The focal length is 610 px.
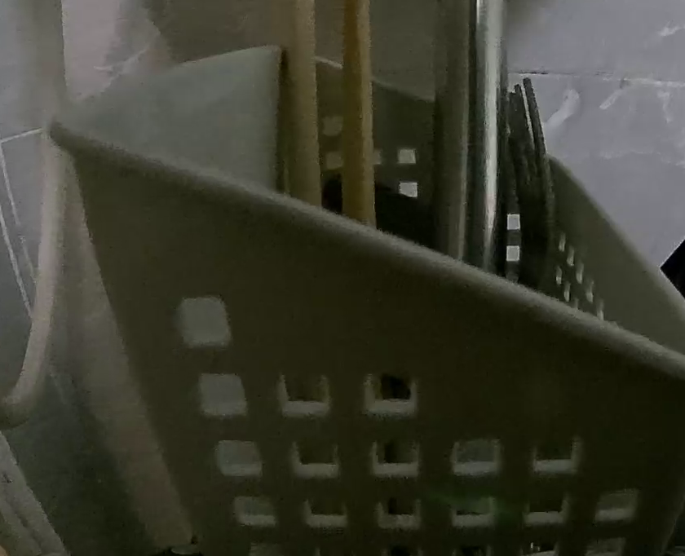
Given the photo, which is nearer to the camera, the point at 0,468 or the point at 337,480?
the point at 337,480

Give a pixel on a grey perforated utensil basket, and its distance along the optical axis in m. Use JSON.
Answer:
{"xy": [428, 386], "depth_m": 0.064}

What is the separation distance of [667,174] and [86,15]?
415mm

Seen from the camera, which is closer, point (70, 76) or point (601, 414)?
point (601, 414)

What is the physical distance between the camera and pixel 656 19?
332 mm

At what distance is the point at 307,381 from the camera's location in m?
0.069

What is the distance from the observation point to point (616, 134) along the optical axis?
0.369 m

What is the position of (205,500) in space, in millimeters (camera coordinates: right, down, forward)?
(-19, 29, 77)

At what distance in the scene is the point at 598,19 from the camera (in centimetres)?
33.9

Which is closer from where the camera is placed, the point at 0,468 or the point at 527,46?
the point at 527,46

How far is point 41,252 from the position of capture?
39.4cm

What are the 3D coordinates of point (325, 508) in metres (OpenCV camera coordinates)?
(-0.003, 0.030, 0.077)

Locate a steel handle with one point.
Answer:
[473, 100]

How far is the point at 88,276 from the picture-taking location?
459 mm

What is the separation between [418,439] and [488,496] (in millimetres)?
12

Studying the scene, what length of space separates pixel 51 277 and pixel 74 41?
0.166 metres

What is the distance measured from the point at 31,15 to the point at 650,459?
0.457 m

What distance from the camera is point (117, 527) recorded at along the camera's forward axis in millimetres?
570

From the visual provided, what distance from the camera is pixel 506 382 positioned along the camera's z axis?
6.2 cm
